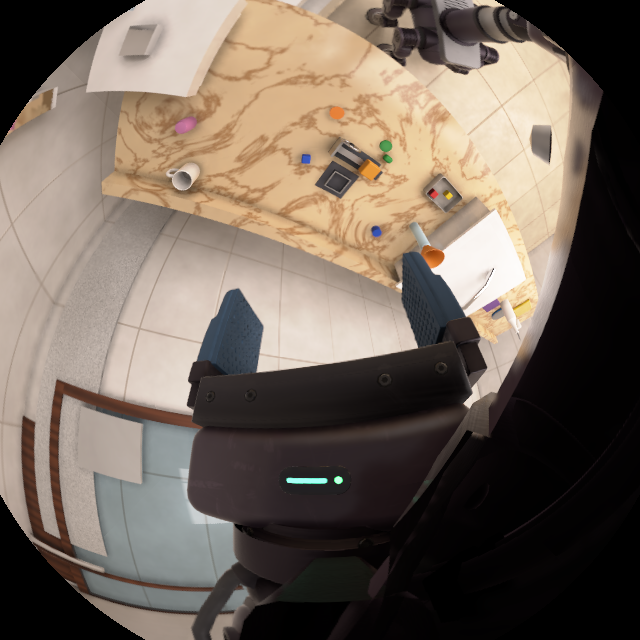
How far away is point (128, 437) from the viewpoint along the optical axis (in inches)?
19.72

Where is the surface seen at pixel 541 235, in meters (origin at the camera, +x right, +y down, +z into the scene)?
(2.897, -1.105, 1.659)

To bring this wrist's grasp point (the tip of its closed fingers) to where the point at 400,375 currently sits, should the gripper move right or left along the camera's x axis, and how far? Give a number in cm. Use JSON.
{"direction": "right", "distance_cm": 2.1}

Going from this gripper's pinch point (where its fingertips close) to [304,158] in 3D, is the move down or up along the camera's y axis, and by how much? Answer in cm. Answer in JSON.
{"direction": "up", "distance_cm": 45.0}

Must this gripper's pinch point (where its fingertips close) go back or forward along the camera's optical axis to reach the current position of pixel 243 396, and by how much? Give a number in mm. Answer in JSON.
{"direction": "back", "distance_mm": 62}

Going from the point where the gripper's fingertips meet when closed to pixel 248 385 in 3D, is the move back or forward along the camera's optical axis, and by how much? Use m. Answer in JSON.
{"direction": "back", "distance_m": 0.060}

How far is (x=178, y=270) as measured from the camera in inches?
38.19

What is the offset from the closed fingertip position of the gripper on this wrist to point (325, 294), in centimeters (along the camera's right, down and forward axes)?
(3.5, -15.8, 136.4)

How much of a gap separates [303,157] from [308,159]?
1.6cm

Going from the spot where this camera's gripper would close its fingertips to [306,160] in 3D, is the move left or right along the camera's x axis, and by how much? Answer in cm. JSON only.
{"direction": "left", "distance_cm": 4.2}

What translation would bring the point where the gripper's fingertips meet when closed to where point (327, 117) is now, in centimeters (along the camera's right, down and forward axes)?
(1.8, -53.8, 29.0)

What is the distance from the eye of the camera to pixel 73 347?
492 mm

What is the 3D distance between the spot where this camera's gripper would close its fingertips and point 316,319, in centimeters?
121.3

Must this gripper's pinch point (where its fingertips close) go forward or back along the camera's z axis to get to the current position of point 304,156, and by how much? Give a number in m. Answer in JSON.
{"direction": "forward", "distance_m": 0.378}

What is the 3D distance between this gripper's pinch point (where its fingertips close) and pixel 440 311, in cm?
7.0

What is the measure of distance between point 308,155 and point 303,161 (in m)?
0.024

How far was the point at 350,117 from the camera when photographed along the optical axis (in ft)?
1.377

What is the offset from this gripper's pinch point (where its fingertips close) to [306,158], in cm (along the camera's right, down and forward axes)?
(-4.1, -45.0, 38.4)

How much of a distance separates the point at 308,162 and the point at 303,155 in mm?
27

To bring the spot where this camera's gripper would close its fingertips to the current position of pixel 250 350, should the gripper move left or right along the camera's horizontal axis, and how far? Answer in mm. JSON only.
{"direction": "left", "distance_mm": 43}
